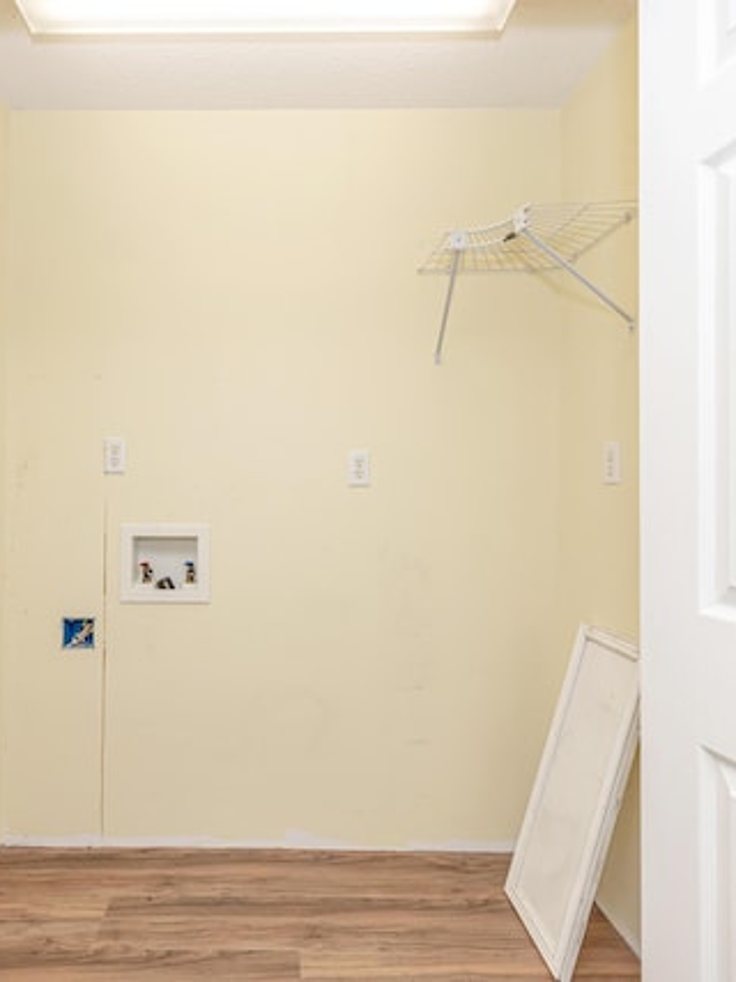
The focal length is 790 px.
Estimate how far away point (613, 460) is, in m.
2.061
